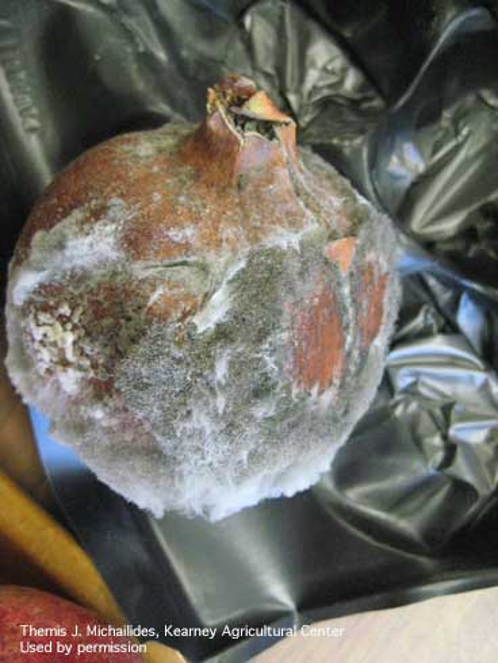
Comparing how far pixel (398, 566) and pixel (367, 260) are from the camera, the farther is pixel (398, 566).
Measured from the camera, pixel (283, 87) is 36.0 centimetres away.
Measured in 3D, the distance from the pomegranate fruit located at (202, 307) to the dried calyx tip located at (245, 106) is 4.7 centimetres.
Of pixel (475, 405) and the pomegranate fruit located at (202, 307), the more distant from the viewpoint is pixel (475, 405).
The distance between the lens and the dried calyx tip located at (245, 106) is 26.2 centimetres.
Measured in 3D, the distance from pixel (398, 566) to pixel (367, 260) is 10.1 centimetres.
